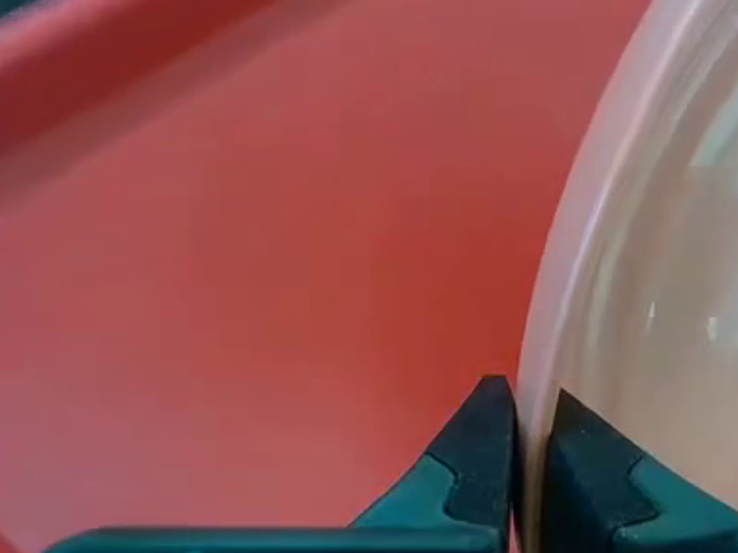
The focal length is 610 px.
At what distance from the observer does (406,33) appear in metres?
0.227

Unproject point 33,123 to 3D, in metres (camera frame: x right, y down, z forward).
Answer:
(-0.100, -0.046, 0.204)

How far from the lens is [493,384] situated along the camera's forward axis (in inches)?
3.91

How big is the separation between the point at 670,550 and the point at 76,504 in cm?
20.4

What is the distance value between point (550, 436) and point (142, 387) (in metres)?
0.163

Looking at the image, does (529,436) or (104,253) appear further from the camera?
(104,253)

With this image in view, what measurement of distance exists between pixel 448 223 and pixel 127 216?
107 mm

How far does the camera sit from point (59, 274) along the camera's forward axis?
0.206 metres

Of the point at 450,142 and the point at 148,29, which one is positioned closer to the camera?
the point at 148,29

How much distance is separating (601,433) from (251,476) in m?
0.162

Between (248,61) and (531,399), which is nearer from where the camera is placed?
(531,399)

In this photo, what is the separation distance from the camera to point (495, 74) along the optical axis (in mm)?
232

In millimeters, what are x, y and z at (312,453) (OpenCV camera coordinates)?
(-19, 63, 218)

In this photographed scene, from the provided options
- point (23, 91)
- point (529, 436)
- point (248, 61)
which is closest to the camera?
point (529, 436)

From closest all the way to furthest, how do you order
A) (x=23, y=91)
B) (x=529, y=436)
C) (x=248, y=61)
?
1. (x=529, y=436)
2. (x=23, y=91)
3. (x=248, y=61)

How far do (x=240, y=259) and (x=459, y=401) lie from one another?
0.308 ft

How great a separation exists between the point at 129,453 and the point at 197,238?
73mm

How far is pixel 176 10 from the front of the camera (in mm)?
205

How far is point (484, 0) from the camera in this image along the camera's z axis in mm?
232

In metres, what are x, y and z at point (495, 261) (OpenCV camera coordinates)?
(0.049, -0.006, 0.231)

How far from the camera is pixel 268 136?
218mm

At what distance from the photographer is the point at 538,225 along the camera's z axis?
0.233 meters

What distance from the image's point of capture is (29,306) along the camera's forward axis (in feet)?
0.670
